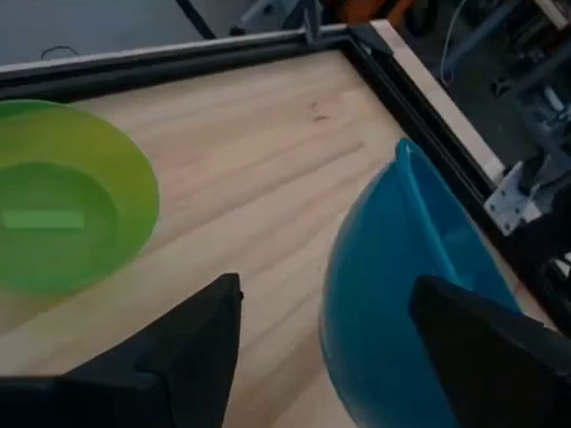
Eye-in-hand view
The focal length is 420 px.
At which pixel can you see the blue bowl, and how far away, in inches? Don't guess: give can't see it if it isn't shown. (x=393, y=311), 4.8 in
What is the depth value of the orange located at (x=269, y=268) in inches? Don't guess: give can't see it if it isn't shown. can't see it
